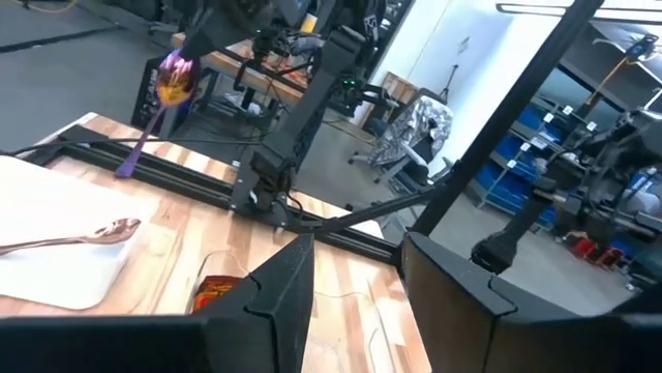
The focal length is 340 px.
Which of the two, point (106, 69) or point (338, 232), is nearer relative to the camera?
point (338, 232)

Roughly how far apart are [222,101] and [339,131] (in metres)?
1.95

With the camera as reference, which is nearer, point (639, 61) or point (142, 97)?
point (142, 97)

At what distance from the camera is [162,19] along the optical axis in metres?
4.32

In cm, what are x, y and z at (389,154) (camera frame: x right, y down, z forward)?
(43.5, -26.9, 259.7)

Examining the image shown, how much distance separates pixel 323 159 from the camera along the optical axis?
358.6 cm

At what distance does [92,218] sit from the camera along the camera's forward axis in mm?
467

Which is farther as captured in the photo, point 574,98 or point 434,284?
point 574,98

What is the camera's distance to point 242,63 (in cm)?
177.7

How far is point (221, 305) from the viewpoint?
6.1 cm

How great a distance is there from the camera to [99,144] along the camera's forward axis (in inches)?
25.09

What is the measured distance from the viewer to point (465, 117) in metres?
4.47

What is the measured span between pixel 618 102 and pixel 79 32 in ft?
22.34

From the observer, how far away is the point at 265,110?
336.1 centimetres

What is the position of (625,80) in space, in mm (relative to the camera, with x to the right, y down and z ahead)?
(4114, -1538, 4662)

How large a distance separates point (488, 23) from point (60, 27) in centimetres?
478.1

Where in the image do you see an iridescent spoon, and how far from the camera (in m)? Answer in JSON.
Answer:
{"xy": [170, 80], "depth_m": 0.356}

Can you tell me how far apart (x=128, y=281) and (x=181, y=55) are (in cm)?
30.9
